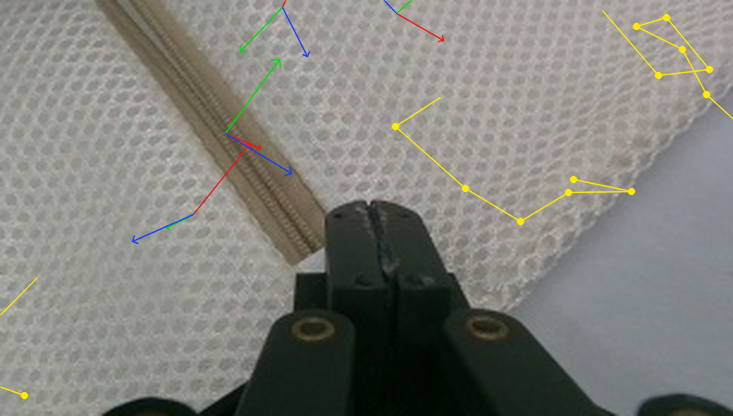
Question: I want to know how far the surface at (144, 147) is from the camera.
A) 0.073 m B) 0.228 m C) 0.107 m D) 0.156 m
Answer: C)

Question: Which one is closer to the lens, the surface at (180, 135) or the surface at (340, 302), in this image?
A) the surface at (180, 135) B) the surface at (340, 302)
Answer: B)

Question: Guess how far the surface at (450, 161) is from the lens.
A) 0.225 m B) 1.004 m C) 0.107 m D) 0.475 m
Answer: C)

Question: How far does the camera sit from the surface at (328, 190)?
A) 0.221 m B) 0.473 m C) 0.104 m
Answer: C)

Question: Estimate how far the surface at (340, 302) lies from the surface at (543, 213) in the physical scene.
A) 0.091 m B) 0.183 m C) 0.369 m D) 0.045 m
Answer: D)

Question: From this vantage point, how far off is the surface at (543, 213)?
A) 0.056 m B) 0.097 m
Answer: B)

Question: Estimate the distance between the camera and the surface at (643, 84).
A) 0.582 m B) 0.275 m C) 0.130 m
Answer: C)

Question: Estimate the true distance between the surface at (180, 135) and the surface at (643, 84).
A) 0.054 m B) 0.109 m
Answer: B)

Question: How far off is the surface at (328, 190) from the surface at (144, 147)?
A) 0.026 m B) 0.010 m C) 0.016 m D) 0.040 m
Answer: D)

